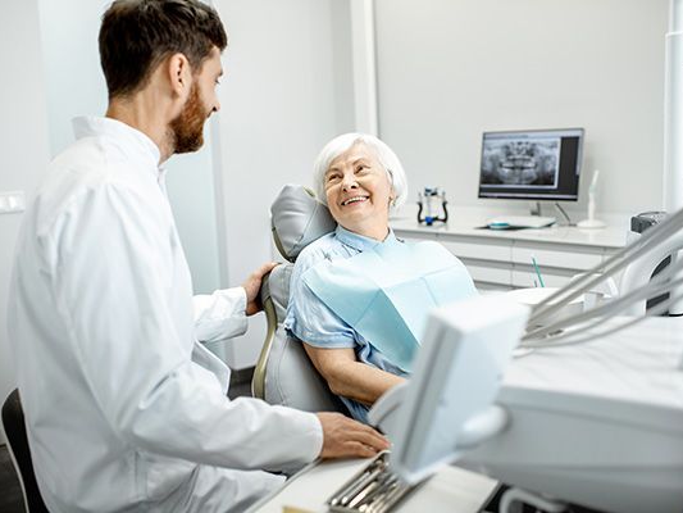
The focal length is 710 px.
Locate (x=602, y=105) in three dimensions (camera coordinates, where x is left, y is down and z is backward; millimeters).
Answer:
(-1358, -783, -3659)

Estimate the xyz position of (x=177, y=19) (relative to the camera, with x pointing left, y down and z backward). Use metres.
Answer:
(0.31, -0.44, -1.34)

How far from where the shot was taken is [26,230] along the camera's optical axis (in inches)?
47.2

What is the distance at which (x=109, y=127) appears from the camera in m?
1.33

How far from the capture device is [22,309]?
1219mm

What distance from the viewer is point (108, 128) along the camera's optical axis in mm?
1328

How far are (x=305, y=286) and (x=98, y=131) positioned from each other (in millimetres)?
647

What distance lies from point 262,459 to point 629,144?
3.04m

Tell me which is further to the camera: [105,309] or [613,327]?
[105,309]

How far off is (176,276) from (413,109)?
3547 mm

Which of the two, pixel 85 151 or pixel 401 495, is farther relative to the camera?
pixel 85 151

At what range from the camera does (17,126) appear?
3.17 meters

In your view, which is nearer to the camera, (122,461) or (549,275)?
(122,461)

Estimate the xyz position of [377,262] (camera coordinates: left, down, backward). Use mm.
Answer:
(-97, 15, -1911)

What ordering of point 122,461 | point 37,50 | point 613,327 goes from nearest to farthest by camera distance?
point 613,327 < point 122,461 < point 37,50

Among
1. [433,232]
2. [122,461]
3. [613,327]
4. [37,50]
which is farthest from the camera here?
[433,232]

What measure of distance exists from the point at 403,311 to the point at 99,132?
847mm

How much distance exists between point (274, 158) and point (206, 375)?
10.2 ft

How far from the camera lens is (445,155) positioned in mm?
4450

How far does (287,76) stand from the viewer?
4318 millimetres

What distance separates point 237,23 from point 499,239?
6.31ft

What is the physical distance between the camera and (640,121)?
3.53 m

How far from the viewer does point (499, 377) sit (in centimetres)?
66
